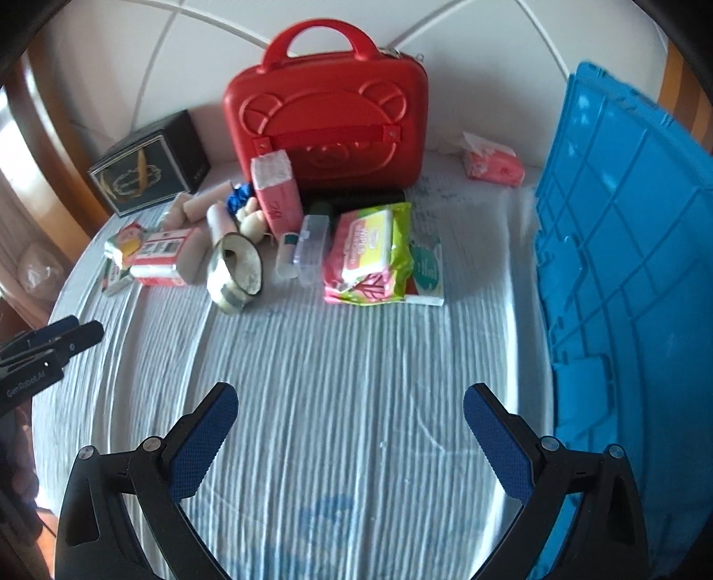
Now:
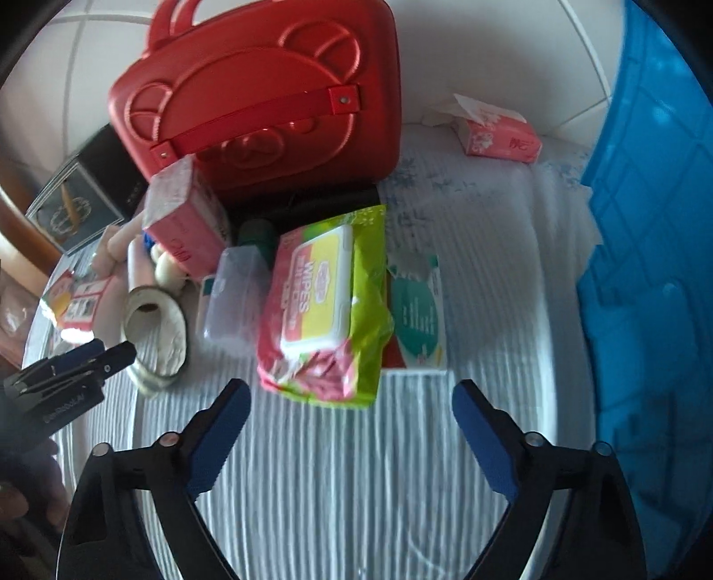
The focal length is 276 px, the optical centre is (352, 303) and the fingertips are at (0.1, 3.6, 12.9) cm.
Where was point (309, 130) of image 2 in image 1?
[366, 149]
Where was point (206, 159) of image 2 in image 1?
[293, 155]
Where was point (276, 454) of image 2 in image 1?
[328, 349]
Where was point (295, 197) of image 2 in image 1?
[349, 192]
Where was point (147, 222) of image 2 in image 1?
[260, 186]
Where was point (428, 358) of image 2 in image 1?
[432, 291]
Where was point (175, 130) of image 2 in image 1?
[276, 130]
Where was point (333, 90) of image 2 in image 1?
[385, 126]
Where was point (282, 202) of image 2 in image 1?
[340, 194]
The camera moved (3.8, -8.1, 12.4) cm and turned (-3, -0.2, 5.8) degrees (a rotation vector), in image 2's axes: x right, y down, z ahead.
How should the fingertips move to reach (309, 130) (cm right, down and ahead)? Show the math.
In image 1: (366, 149)
Lens distortion: too large to triangulate
Depth by eye ≈ 21.4 cm
Right of the camera ≈ -3.9 cm
Down from the camera ≈ -15.8 cm
Offset = (right, down, depth) − fingertips = (-3.9, -15.8, 21.4) − (0.1, 3.6, 12.9) = (-4.0, -19.4, 8.5) cm
Would closing now pinch that exact spot? no
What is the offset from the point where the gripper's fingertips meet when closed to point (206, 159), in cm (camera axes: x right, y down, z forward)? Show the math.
In image 1: (293, 155)
Lens distortion: too large to triangulate
Depth by eye ≈ 21.8 cm
Right of the camera ≈ -14.5 cm
Down from the camera ≈ -14.3 cm
Offset = (right, down, depth) − fingertips = (-14.5, -14.3, 21.8) − (0.1, 3.6, 12.9) = (-14.6, -17.9, 8.9) cm
Would closing now pinch that exact spot? no
